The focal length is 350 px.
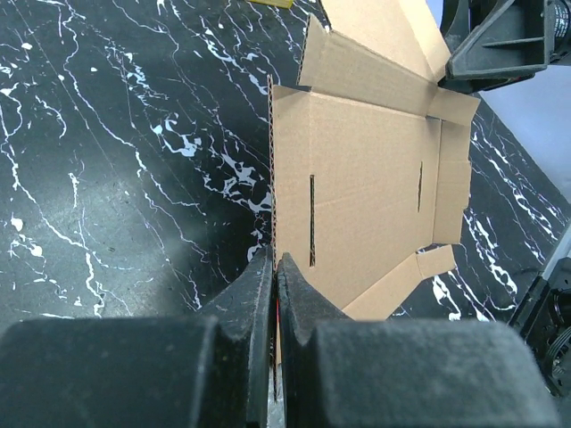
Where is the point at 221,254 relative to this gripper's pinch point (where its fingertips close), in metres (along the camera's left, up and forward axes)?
(0.042, -0.011, 0.121)

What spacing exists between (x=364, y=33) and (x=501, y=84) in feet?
0.67

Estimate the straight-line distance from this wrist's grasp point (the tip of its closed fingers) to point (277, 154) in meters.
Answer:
0.05

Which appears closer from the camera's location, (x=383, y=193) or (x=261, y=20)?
(x=383, y=193)

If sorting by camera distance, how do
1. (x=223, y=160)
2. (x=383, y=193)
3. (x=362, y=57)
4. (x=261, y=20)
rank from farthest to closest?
(x=261, y=20), (x=223, y=160), (x=383, y=193), (x=362, y=57)

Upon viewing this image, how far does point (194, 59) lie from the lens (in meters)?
0.34

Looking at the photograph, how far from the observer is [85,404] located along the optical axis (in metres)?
0.03

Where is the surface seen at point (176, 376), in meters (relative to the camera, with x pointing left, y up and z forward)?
(0.009, -0.014, 0.030)

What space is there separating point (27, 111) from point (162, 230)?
0.13m

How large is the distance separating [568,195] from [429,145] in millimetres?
444

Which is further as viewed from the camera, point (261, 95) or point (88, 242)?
point (261, 95)

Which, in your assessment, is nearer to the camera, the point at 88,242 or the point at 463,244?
the point at 88,242

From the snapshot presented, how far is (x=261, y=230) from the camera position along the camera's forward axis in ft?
0.97

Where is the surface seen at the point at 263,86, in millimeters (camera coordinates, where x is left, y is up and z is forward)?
(16, 137, 370)

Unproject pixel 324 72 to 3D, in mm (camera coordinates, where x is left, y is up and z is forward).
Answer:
(-23, 72, 176)

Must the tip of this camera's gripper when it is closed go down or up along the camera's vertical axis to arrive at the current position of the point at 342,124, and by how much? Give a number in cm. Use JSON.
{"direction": "up", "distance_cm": 7.2}

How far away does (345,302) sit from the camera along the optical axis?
22.9cm

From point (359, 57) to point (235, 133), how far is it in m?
0.16

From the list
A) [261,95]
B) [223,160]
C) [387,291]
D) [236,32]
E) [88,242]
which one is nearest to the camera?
[88,242]

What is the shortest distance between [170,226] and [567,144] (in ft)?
2.15

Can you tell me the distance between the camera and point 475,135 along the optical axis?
0.52 metres

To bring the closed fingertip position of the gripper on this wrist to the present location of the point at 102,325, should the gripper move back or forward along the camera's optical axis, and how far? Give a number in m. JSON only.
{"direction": "back", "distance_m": 0.116}

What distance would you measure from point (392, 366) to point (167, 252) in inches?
9.46

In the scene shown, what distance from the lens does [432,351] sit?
3.2 cm

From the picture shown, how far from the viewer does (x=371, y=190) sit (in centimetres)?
24.3

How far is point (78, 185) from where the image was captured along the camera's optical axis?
9.68 inches

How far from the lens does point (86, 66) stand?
0.950 ft
